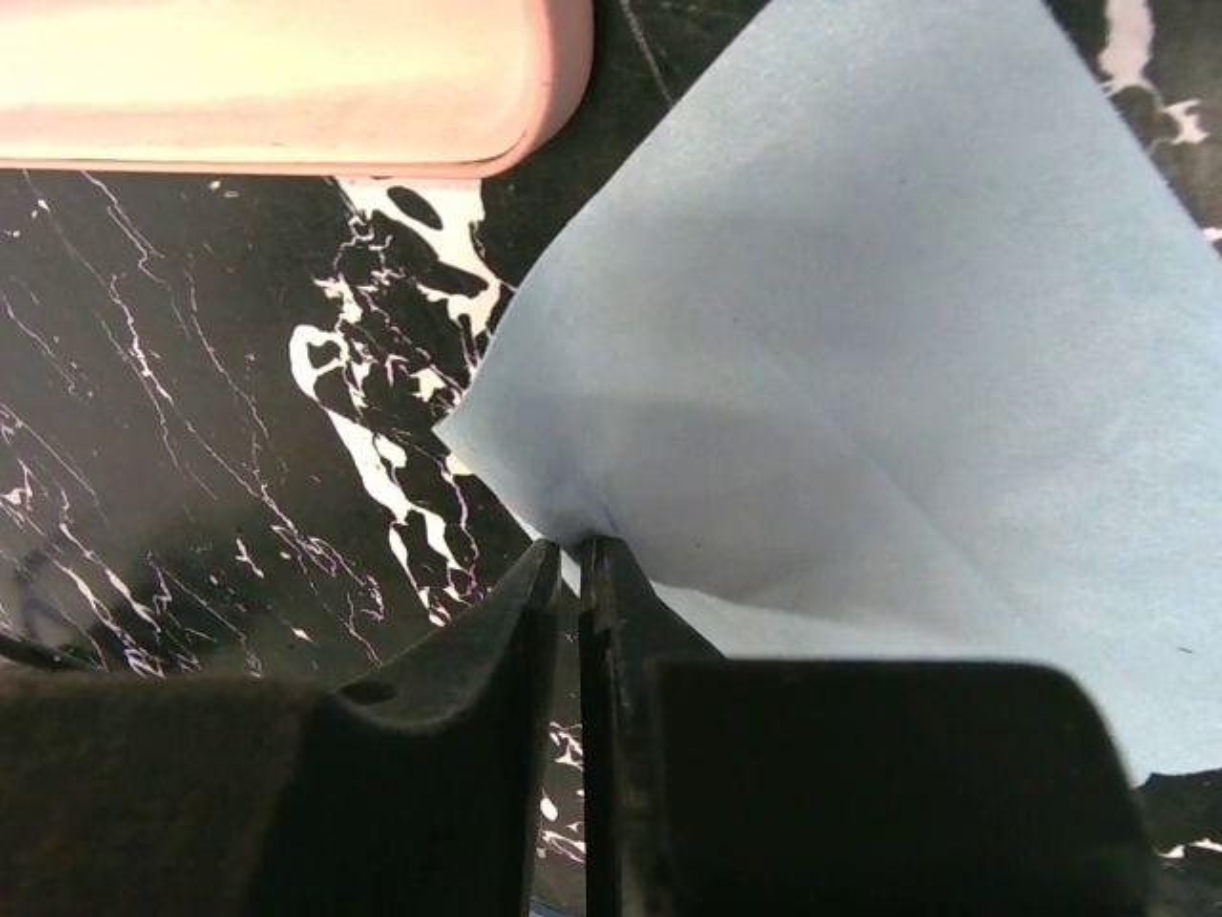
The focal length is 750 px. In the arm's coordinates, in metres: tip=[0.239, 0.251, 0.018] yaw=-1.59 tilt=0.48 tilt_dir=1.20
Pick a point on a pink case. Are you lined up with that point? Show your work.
Pink case: pixel (287, 77)
Where the gripper would land: (578, 540)
Gap right in the image ≈ -0.043 m
Gap up in the image ≈ 0.081 m
Image right, in the arm's axes = (cos(yaw), sin(yaw)) = (cos(-1.59), sin(-1.59)) = (-0.019, -1.000)
Image up, in the arm's axes = (-sin(yaw), cos(yaw)) = (1.000, -0.019)
Move = gap right × image right + gap up × image up = -0.043 × (-0.019, -1.000) + 0.081 × (1.000, -0.019) = (0.082, 0.041) m
Goal = tip + move = (0.239, 0.251) + (0.082, 0.041) = (0.321, 0.292) m
Length of the move = √(0.082² + 0.041²) = 0.092 m
Lined up (within 0.02 m)? 0.092 ≥ 0.02, so no
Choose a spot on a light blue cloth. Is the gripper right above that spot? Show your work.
Light blue cloth: pixel (860, 344)
Where the gripper would land: (578, 540)
Gap right in the image ≈ 0.042 m
Gap up in the image ≈ 0.057 m
Image right, in the arm's axes = (cos(yaw), sin(yaw)) = (cos(-1.59), sin(-1.59)) = (-0.019, -1.000)
Image up, in the arm's axes = (-sin(yaw), cos(yaw)) = (1.000, -0.019)
Move = gap right × image right + gap up × image up = 0.042 × (-0.019, -1.000) + 0.057 × (1.000, -0.019) = (0.056, -0.043) m
Goal = tip + move = (0.239, 0.251) + (0.056, -0.043) = (0.295, 0.208) m
Length of the move = √(0.056² + (-0.043)²) = 0.071 m
Lined up (within 0.02 m)? 0.071 ≥ 0.02, so no
